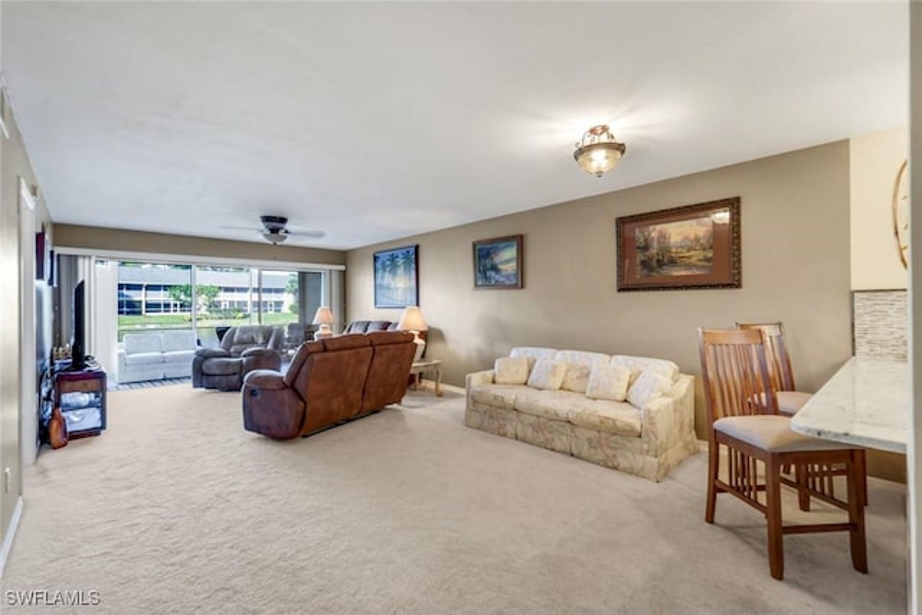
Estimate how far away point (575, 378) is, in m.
3.94
